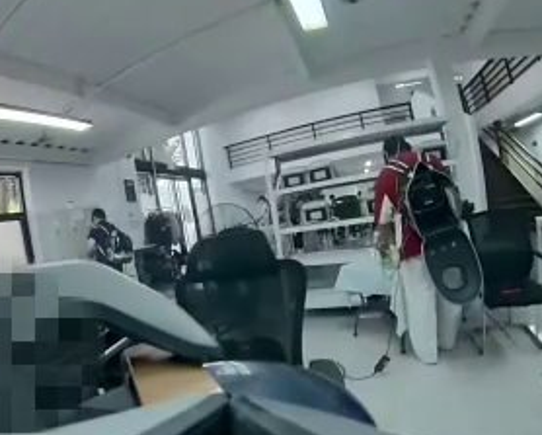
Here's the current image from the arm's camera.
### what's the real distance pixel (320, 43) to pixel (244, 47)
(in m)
My estimate is 0.81 meters.

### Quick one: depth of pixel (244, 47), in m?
2.72 meters from the camera.

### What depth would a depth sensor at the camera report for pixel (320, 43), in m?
2.93 meters or so.

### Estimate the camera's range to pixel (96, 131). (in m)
Maybe 3.83 meters.

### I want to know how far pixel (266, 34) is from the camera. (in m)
2.58 meters, roughly.

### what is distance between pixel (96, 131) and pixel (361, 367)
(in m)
Roughly 4.41 meters in a straight line.

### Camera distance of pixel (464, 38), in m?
The depth is 2.89 meters.

